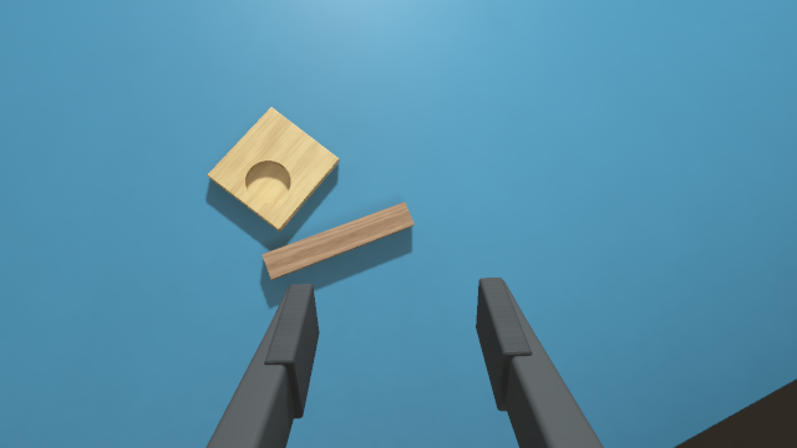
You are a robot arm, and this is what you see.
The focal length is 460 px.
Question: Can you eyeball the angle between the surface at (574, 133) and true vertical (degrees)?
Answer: 90

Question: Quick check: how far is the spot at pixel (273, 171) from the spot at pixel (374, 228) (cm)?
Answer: 9.6

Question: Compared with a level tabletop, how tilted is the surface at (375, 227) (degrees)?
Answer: 0

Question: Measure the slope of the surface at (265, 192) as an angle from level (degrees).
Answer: 0

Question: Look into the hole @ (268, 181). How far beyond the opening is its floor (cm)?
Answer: 0.6

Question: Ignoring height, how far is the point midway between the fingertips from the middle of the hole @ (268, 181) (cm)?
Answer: 12.9

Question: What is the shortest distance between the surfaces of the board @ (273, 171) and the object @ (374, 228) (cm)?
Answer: 1.4

